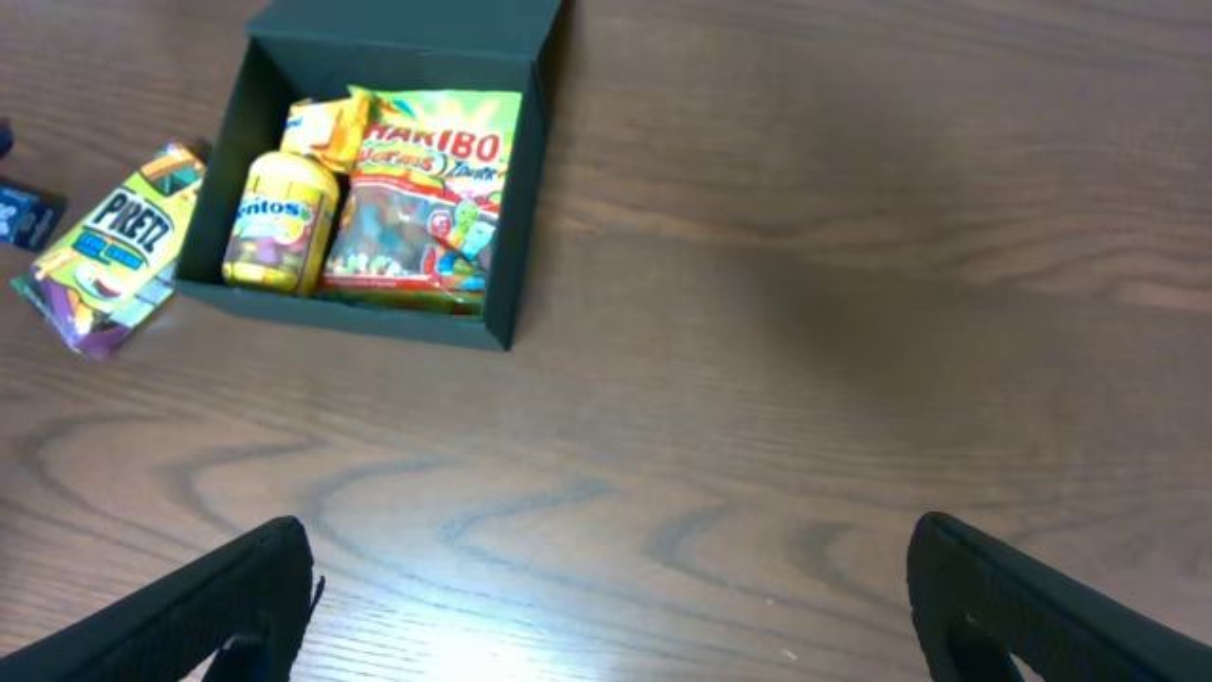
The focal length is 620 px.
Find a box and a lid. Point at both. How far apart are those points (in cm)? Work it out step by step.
Box: pixel (375, 44), depth ≈ 40.2 cm
Lid: pixel (502, 35), depth ≈ 40.8 cm
Offset across the image ≈ 8.3 cm
Depth offset = 40.8 - 40.2 = 0.6 cm
Distance = √(offset across the image² + depth offset²) = √(8.3² + 0.6²) = 8.3 cm
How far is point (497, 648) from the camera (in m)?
0.388
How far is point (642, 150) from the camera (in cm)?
46.9
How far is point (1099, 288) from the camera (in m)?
0.435
